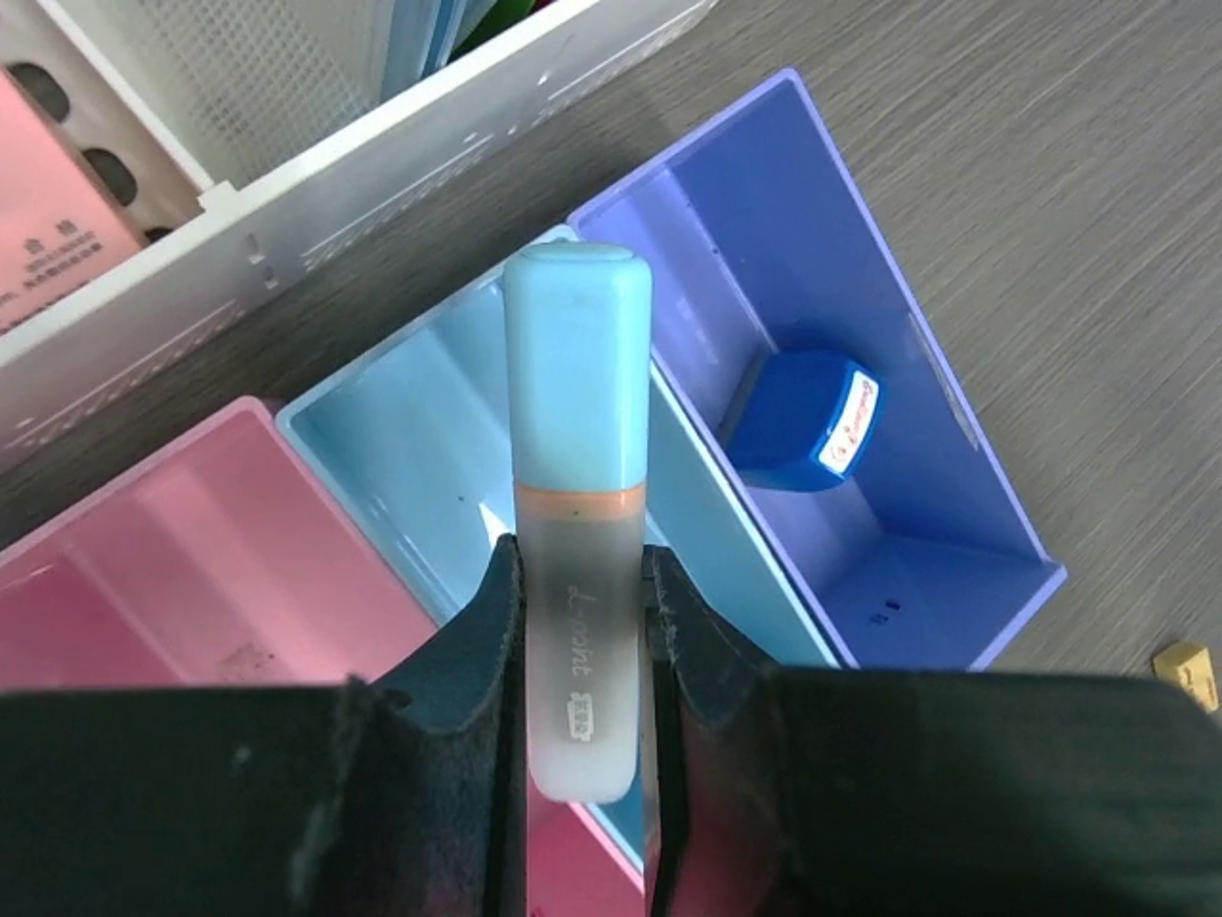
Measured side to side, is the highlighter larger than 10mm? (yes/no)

yes

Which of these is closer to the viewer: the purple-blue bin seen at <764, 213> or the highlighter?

The highlighter sits closer.

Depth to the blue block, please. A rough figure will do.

222mm or so.

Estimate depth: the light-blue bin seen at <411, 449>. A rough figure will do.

The depth is 228mm.

